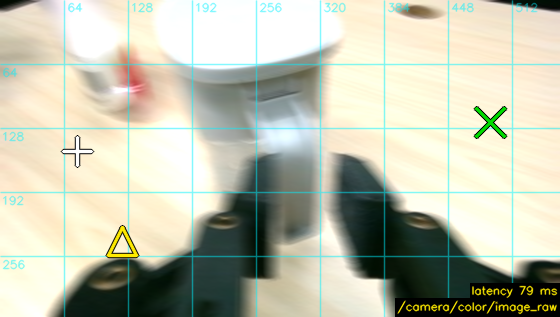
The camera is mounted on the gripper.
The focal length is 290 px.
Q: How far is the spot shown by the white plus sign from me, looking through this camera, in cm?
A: 23.7 centimeters
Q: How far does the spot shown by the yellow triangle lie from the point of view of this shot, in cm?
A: 18.3 centimeters
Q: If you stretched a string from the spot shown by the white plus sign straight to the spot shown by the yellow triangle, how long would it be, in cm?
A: 10.5 centimeters
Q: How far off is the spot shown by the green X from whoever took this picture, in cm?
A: 24.7 centimeters
